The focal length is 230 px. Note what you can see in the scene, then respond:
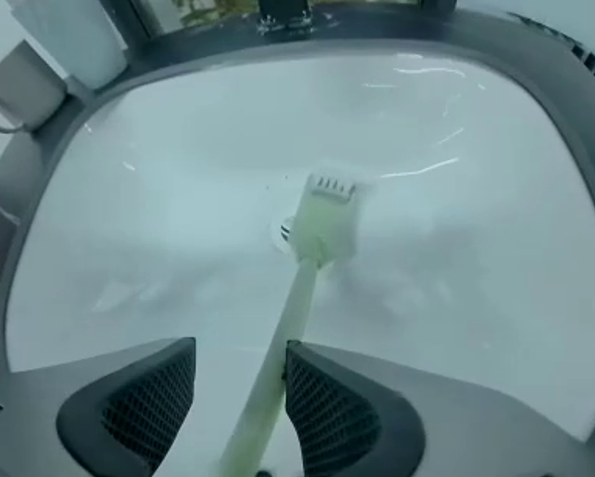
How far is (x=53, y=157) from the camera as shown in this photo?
16.4cm

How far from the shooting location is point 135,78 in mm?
193

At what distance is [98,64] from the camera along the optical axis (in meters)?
0.16

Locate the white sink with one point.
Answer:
(491, 230)

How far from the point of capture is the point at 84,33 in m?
0.12

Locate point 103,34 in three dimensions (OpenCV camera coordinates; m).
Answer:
(-0.197, -0.225, 0.145)

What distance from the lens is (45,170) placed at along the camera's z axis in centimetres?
16.1

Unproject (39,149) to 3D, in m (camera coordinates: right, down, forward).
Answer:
(-0.318, -0.112, 0.172)

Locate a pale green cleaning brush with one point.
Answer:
(291, 306)

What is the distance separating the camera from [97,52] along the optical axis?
0.490 ft

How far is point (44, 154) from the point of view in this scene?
0.17 meters

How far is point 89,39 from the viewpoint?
0.436ft
